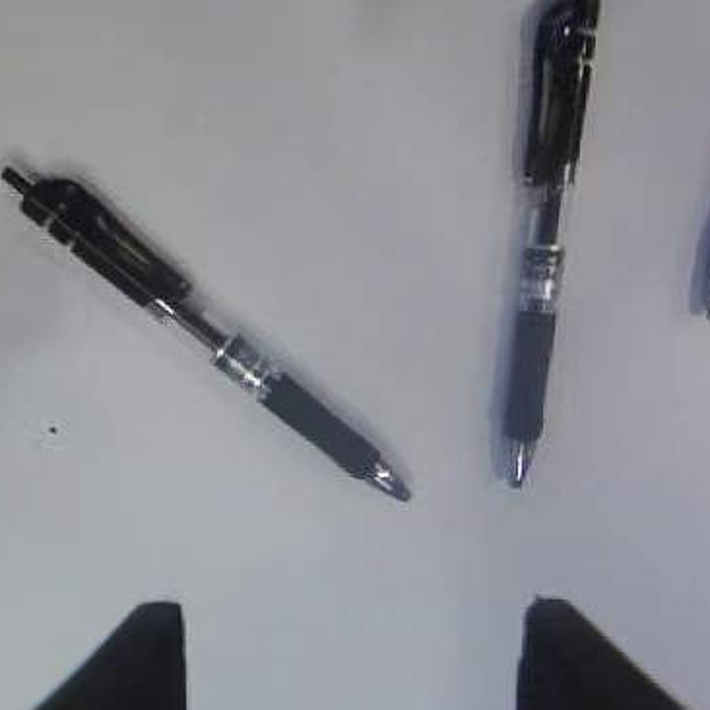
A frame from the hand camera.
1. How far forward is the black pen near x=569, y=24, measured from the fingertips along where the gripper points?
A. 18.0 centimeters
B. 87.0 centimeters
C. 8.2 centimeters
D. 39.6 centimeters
A
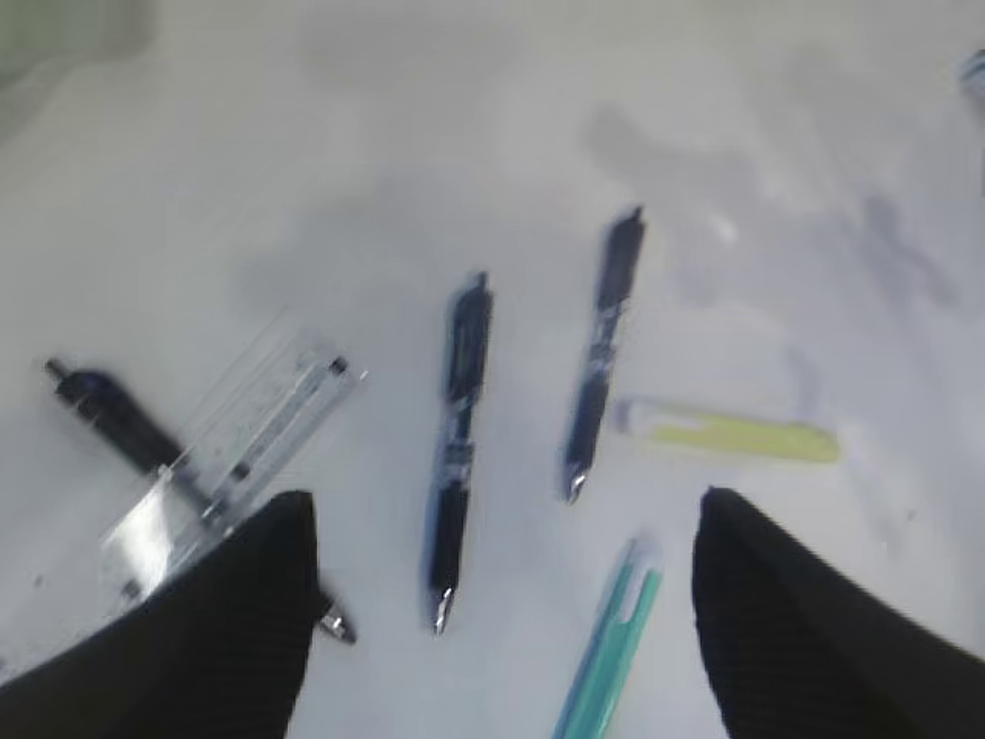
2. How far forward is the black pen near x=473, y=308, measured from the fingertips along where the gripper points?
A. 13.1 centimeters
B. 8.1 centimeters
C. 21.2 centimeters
C
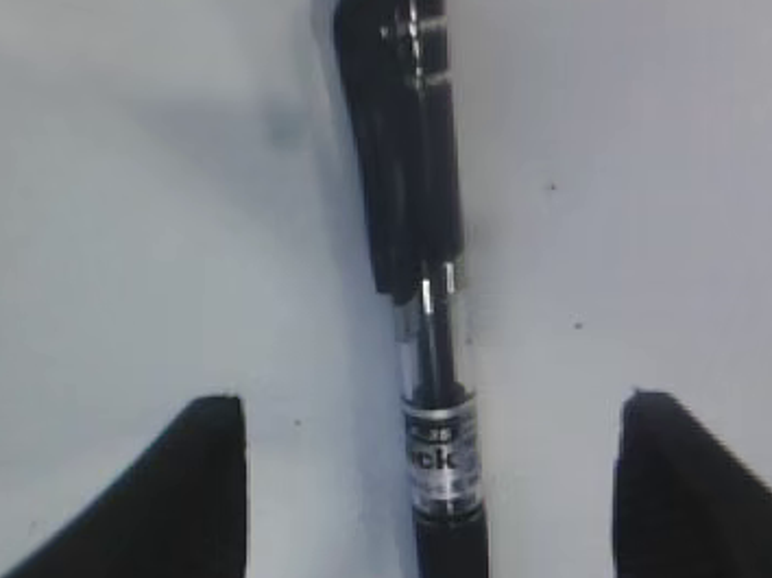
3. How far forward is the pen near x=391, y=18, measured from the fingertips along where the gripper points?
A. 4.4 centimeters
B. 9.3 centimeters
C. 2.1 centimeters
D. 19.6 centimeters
A
